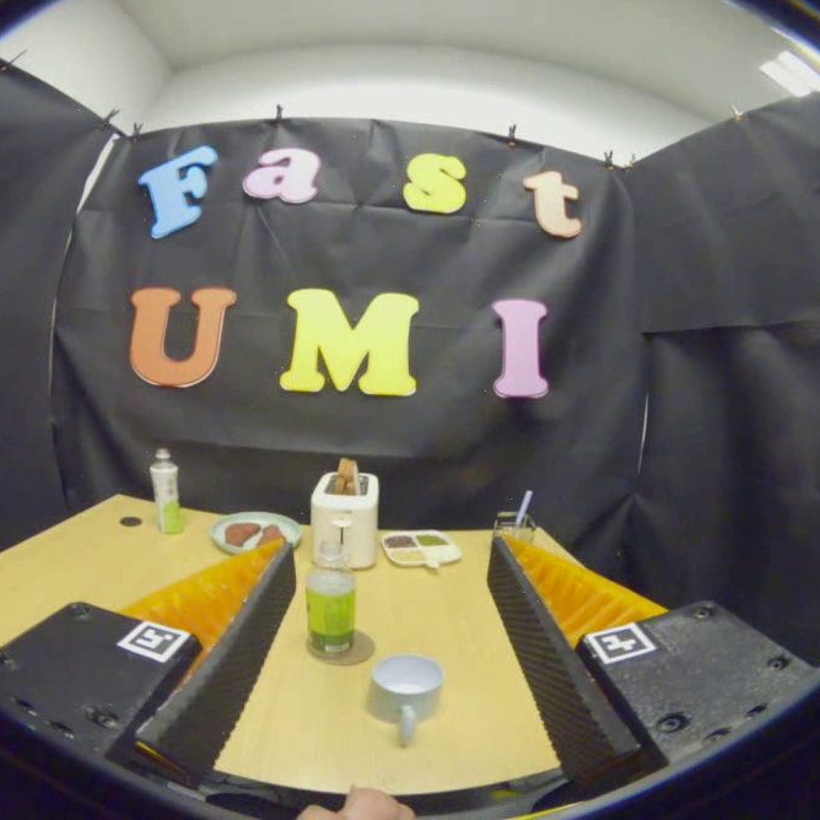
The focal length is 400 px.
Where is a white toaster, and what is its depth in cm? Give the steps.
Pixel: (332, 505)
Endpoints: (310, 519), (377, 520)
Size in pixels = sqrt((377 - 310)^2 + (520 - 519)^2) = 67 px
Actual size ≈ 12.2 cm
Depth = focal length * actual size / size in pixels = 400 * 12.2 / 67 = 72.8 cm
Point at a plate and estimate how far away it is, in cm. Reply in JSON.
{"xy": [260, 517], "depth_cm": 83.6}
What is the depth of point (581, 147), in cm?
108.3
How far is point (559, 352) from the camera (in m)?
1.034
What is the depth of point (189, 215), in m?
0.982
